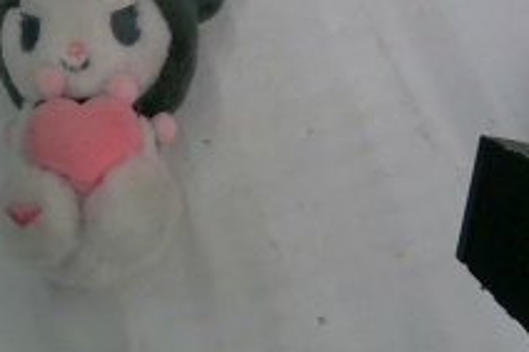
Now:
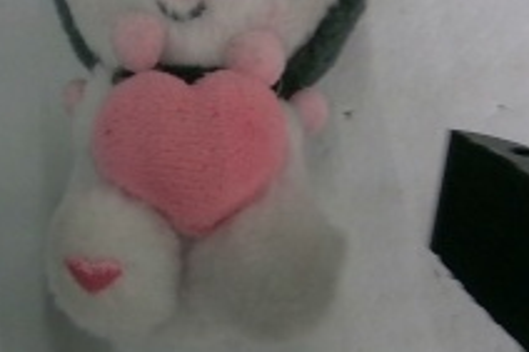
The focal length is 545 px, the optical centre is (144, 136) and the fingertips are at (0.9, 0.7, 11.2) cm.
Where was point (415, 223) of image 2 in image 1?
[257, 211]
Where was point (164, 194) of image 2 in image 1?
[64, 163]
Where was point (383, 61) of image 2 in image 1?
[228, 105]
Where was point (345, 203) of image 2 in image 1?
[208, 201]
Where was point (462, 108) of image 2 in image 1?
[284, 133]
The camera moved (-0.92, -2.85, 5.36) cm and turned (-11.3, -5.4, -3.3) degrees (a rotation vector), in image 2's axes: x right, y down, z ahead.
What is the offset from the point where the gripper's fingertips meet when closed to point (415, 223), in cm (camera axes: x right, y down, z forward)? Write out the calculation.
Same point in image 1: (257, 211)
Lens distortion: small
With the camera's turn undone = (257, 211) rotated by (11.3, 5.4, 3.3) degrees = (309, 111)
Parallax in y = 111 − 223 = -112 px
Pixels from centre = 111 − 136 = -25 px
Depth = (focal length × move down − pixels from centre × move ahead) ÷ parallax = (545 × (-2.85) − (-25) × 5.36) ÷ (-112) = (-1553.25 − (-134)) ÷ (-112) = -1419.25 ÷ (-112) = 12.7 cm
Right of the camera = (x − centre x) × depth ÷ focal length = (415 − 144) × 12.7 ÷ 545 = 6.3 cm
Down from the camera = (y − centre y) × depth ÷ focal length = (223 − 136) × 12.7 ÷ 545 = 2.0 cm
From the fingertips = (right, down, depth) − fingertips = (6.3, 2.0, 12.7) − (0.9, 0.7, 11.2) = (5.4, 1.3, 1.5) cm
Would closing now pinch that exact spot? no
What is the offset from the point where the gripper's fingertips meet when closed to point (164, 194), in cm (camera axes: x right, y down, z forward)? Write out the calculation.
Same point in image 1: (64, 163)
Lens distortion: small
With the camera's turn undone = (64, 163) rotated by (11.3, 5.4, 3.3) degrees = (117, 52)
Parallax in y = 52 − 194 = -142 px
Pixels from centre = 52 − 136 = -84 px
Depth = (focal length × move down − pixels from centre × move ahead) ÷ parallax = (545 × (-2.85) − (-84) × 5.36) ÷ (-142) = (-1553.25 − (-450.24)) ÷ (-142) = -1103.01 ÷ (-142) = 7.8 cm
Right of the camera = (x − centre x) × depth ÷ focal length = (164 − 144) × 7.8 ÷ 545 = 0.3 cm
Down from the camera = (y − centre y) × depth ÷ focal length = (194 − 136) × 7.8 ÷ 545 = 0.8 cm
From the fingertips = (right, down, depth) − fingertips = (0.3, 0.8, 7.8) − (0.9, 0.7, 11.2) = (-0.6, 0.1, -3.4) cm
Would closing now pinch that exact spot? maybe
